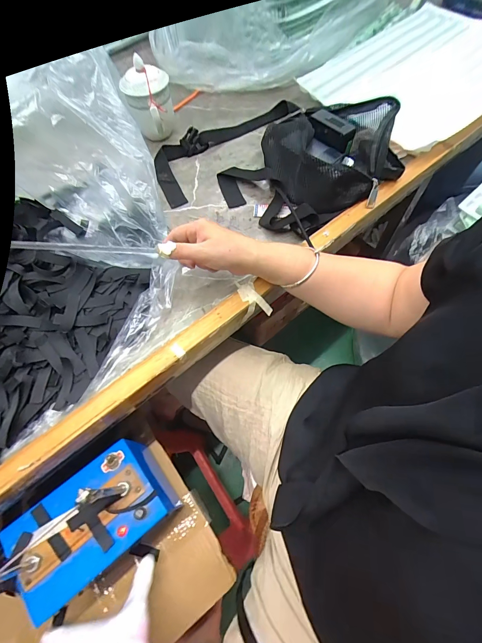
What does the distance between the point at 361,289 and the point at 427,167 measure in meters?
0.311

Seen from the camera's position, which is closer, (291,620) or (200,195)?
(291,620)

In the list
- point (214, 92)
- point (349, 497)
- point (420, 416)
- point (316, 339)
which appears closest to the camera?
point (420, 416)

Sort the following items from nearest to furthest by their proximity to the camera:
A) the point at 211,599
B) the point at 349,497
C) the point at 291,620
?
the point at 349,497
the point at 291,620
the point at 211,599

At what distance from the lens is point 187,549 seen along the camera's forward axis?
18.50 inches

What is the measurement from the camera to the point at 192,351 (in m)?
0.396

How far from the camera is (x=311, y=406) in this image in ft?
1.315

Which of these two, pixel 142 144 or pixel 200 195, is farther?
pixel 200 195

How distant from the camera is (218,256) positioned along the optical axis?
1.215ft

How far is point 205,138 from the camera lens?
598mm

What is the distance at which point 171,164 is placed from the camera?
1.886 feet

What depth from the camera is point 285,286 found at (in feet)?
1.321

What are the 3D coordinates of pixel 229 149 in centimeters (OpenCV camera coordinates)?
(-2.2, -33.0, 59.3)

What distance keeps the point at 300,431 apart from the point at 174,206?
0.414 m

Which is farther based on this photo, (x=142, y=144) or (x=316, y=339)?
(x=316, y=339)

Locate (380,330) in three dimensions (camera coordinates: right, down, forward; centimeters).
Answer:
(18.2, 1.1, 40.4)

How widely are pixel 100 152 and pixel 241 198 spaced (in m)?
0.227

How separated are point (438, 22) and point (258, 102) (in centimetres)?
49.5

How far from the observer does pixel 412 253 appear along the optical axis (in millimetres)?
719

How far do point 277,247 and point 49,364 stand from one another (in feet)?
1.068

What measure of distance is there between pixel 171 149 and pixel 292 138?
229 millimetres

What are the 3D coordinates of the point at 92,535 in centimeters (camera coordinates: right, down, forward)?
(-18.0, 25.8, 37.5)

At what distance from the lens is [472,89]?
872mm
